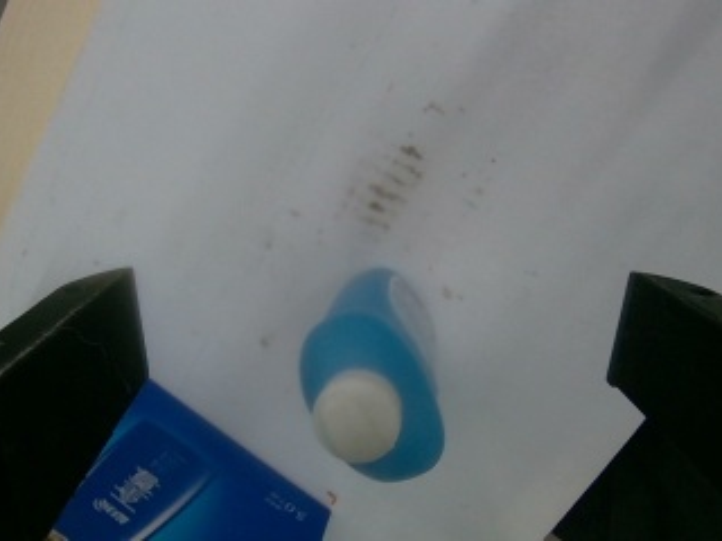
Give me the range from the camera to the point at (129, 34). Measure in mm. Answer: 364 mm
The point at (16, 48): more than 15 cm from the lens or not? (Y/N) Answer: Y
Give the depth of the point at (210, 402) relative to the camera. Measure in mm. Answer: 391 mm
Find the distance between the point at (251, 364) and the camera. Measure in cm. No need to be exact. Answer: 38 cm
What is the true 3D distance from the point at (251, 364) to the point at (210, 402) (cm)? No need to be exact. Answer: 5 cm
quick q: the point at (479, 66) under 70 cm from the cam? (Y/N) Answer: Y
